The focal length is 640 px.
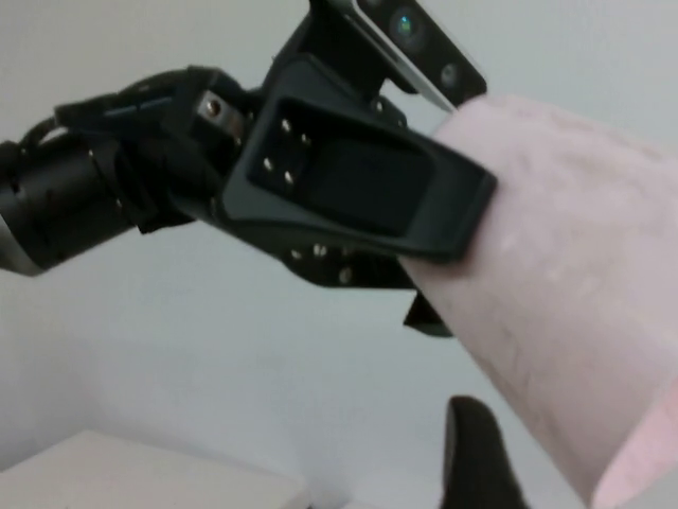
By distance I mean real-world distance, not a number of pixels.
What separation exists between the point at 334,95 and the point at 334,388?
0.667 metres

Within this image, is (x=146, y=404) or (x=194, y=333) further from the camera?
(x=146, y=404)

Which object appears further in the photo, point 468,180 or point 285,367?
point 285,367

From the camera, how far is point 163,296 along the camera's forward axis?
0.928 meters

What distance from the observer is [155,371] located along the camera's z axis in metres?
0.998

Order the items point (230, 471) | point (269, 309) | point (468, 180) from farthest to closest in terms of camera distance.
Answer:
point (230, 471)
point (269, 309)
point (468, 180)

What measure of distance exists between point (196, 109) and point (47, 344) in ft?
3.561

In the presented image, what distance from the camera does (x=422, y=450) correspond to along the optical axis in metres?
0.757

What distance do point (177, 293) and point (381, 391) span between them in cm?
33.4

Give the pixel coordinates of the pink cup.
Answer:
(560, 318)

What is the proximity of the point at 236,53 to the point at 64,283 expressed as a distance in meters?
0.539

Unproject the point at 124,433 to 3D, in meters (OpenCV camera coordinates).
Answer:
(-0.357, 0.277, 1.086)

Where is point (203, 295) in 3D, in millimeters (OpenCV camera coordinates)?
(-183, 37, 882)

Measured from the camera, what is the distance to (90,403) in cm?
112.7

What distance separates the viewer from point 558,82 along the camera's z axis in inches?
23.26

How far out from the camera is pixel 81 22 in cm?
84.3

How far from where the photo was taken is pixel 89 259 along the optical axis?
3.282 ft

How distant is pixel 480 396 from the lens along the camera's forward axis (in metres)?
0.698
